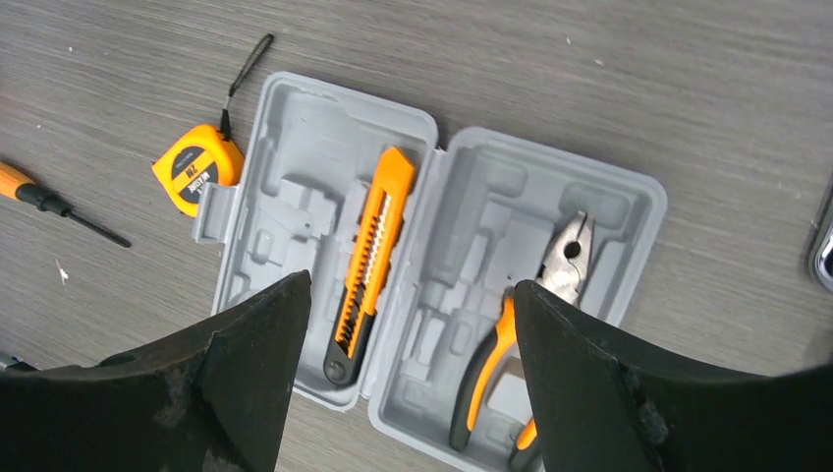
So how far away from us is the pliers in this picture? Measure in centimetres.
23.8 cm

Give the lateral move that would center the gripper on the yellow tape measure at [200, 161]. Measure in centimetres.
15.0 cm left

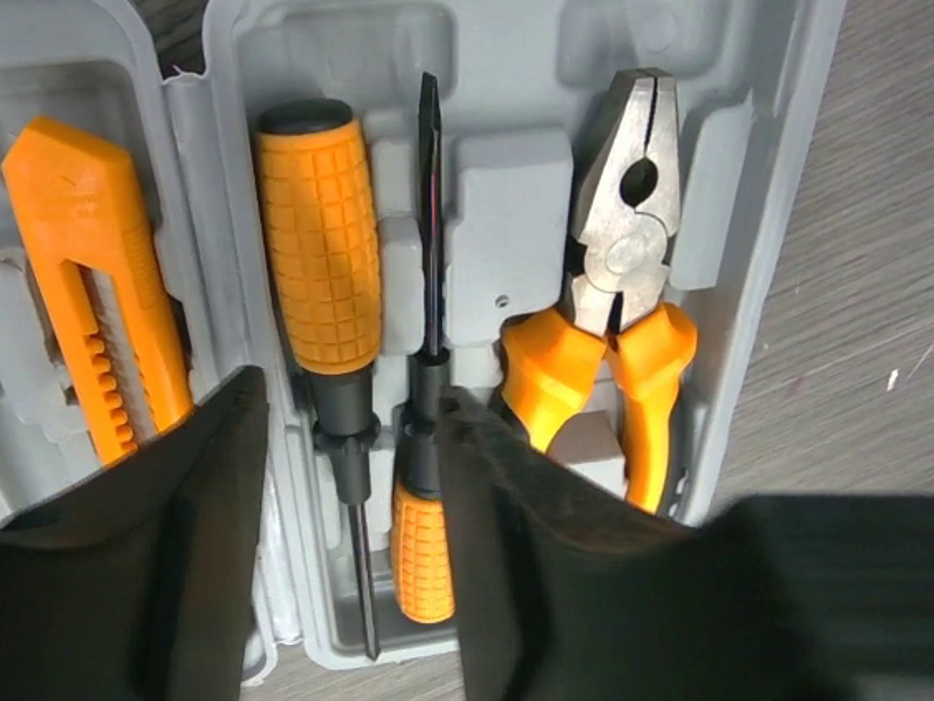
So how far away from us is the fat orange-handled screwdriver at [315, 174] in this picture? Measure in centimetres.
13.4 cm

Give the lateral move that would center the gripper on the fat orange-handled screwdriver at [315, 174]. Measure in centimetres.
0.6 cm left

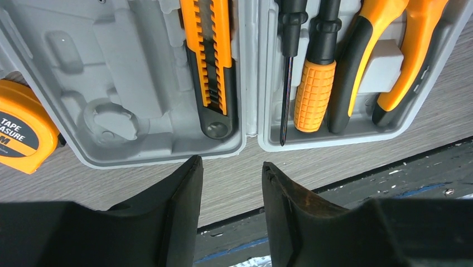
So how far away from us is the pliers at [380, 12] in this picture? Measure in centimetres.
12.7 cm

Give the lateral move that would center the gripper on the slim screwdriver at [293, 14]. Measure in centimetres.
3.2 cm right

